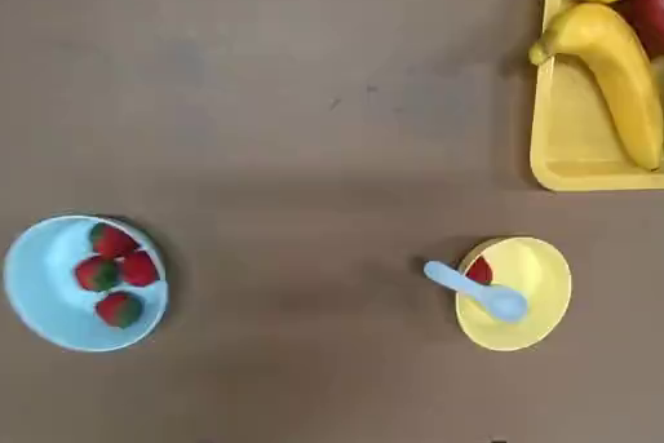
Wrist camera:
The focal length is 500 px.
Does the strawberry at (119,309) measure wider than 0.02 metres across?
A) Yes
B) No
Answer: A
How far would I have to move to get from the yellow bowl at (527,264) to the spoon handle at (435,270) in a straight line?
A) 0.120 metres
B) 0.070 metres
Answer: A
